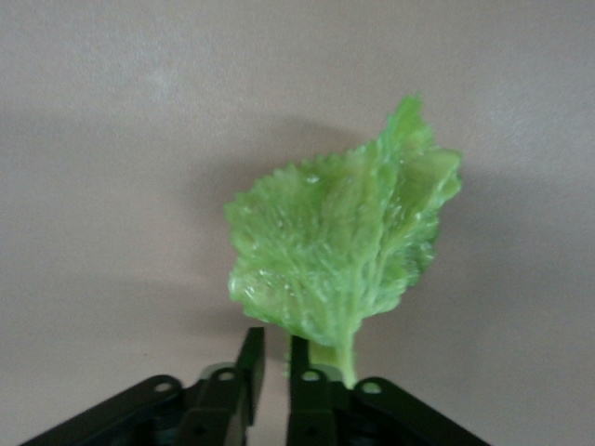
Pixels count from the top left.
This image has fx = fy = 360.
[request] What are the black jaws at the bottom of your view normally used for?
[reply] They are normally used for gripping and picking up objects.
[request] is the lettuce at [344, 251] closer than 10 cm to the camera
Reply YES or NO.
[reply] NO.
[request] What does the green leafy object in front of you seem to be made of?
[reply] Shiny plastic, like an artificial leaf
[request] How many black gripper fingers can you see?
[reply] You can see two black gripper fingers.
